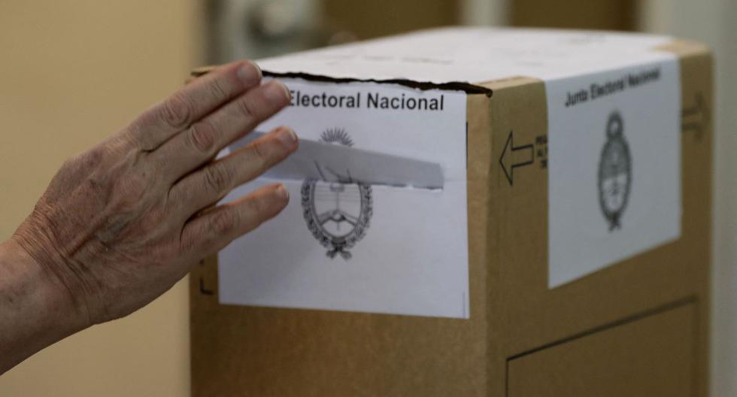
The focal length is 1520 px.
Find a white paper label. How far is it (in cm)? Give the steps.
Pixel: (359, 216)
Endpoints: (293, 307), (451, 92)
Span in pixels = sqrt((451 - 293)^2 + (307 - 92)^2) = 267 px
Physical span ≈ 18.5 cm
Depth = focal length * physical span / span in pixels = 1520 * 18.5 / 267 = 105.3 cm
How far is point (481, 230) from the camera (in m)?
1.027
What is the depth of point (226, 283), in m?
1.104
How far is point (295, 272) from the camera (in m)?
1.080
